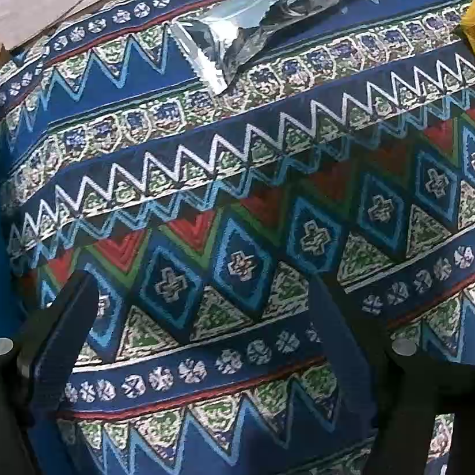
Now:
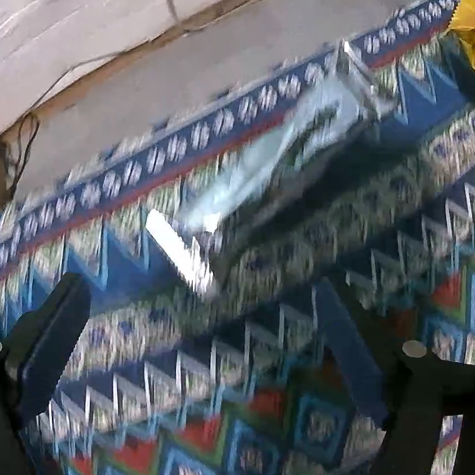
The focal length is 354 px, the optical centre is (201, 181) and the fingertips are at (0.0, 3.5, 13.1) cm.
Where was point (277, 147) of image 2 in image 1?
out of view
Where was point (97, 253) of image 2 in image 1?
[119, 59]
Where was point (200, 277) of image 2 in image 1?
[211, 72]
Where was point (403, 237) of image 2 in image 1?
[397, 78]
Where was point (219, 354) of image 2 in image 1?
[219, 148]
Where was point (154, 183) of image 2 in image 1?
[178, 11]
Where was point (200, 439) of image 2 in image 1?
[190, 232]
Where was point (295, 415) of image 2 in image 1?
[289, 219]
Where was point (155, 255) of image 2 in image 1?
[172, 61]
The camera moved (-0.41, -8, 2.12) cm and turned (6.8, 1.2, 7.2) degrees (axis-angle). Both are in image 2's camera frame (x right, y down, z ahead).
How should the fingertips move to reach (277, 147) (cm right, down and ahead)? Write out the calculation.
Match in image 1: out of view, so can't triangulate
Estimated depth: about 15.7 cm
Right of the camera = (x - centre x) * depth / focal length = (277 - 201) * 15.7 / 354 = 3.4 cm
Down from the camera = (y - centre y) * depth / focal length = (147 - 181) * 15.7 / 354 = -1.5 cm
Offset = (right, down, depth) - fingertips = (3.4, -1.5, 15.7) - (0.0, 3.5, 13.1) = (3.4, -5.0, 2.6) cm
Is that point where the fingertips would close? no
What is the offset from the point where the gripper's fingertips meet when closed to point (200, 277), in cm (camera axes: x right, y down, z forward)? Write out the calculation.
Match in image 1: (211, 72)
Lens distortion: small
With the camera's turn undone = (211, 72) rotated by (-6.8, -1.2, -7.2) degrees = (193, 117)
Parallax in y = 117 - 277 = -160 px
Pixels from centre = 117 - 181 = -64 px
Depth = (focal length * move down - pixels from centre * move ahead) / parallax = (354 * (-8) - (-64) * 2.12) / (-160) = (-2832 - (-135.68)) / (-160) = -2696.32 / (-160) = 16.9 cm
Right of the camera = (x - centre x) * depth / focal length = (200 - 201) * 16.9 / 354 = 0.0 cm
Down from the camera = (y - centre y) * depth / focal length = (277 - 181) * 16.9 / 354 = 4.6 cm
Offset = (right, down, depth) - fingertips = (0.0, 4.6, 16.9) - (0.0, 3.5, 13.1) = (0.0, 1.1, 3.8) cm
Is that point where the fingertips would close? no
